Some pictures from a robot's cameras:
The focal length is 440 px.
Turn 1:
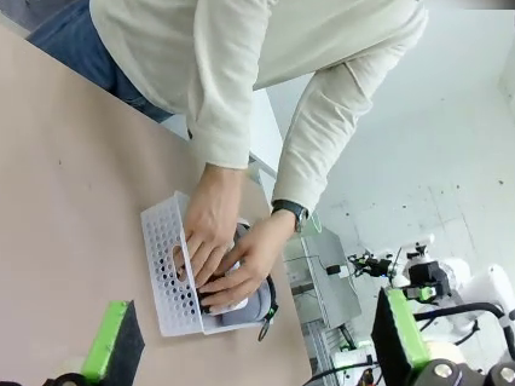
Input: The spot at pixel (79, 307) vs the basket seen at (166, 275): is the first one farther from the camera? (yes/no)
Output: no
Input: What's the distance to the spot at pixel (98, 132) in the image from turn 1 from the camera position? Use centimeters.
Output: 62.4 cm
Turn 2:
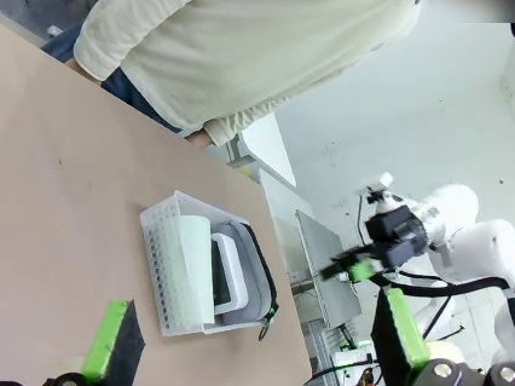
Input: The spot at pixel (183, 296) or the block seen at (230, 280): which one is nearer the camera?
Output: the spot at pixel (183, 296)
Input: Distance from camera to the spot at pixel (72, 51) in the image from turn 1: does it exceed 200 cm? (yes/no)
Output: no
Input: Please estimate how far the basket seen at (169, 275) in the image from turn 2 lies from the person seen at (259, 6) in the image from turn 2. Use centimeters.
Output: 44.3 cm
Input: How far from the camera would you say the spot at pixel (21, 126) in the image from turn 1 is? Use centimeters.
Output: 46.5 cm
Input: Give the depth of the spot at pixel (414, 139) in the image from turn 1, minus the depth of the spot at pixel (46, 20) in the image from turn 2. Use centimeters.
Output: 188.6 cm
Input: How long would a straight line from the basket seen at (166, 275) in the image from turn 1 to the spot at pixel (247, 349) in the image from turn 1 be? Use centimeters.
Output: 32.1 cm
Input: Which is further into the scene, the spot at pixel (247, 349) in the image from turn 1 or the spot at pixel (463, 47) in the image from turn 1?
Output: the spot at pixel (463, 47) in the image from turn 1
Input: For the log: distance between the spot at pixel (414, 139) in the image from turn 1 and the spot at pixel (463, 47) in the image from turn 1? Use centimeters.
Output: 98.4 cm
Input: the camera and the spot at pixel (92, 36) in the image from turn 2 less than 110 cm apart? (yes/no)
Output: yes
